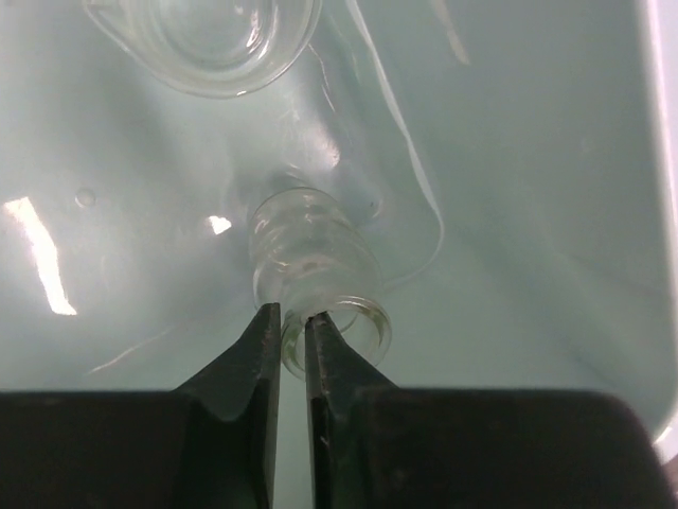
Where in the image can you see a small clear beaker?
[306,266]

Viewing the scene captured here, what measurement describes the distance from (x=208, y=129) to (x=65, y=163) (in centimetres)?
6.1

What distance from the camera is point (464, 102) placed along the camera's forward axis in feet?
0.459

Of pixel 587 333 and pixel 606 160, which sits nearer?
pixel 606 160

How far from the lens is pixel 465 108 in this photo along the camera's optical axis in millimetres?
141

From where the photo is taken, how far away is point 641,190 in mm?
92

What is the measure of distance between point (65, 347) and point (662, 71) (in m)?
0.246

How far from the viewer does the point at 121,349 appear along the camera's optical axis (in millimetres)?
225

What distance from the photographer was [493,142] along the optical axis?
0.134 m

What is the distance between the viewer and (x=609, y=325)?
121mm

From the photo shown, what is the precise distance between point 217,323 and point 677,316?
0.624 ft

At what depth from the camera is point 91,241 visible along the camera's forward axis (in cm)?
19.9

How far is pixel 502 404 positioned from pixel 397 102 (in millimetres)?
173

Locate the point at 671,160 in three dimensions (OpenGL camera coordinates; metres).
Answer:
(0.058, 0.016, -0.084)

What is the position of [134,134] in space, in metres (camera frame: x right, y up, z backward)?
(-0.086, 0.051, -0.186)

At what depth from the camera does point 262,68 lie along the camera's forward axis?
0.619 feet

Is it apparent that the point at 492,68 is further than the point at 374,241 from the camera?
No

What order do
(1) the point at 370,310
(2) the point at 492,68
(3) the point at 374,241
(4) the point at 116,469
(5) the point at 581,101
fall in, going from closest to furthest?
(4) the point at 116,469, (5) the point at 581,101, (2) the point at 492,68, (1) the point at 370,310, (3) the point at 374,241
